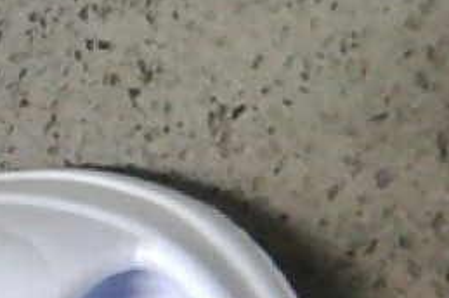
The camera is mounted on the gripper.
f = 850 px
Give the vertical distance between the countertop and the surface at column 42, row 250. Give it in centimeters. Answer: 2.9 centimetres
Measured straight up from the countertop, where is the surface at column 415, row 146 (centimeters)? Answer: 0.0 centimetres
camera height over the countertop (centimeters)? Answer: 13.1 centimetres
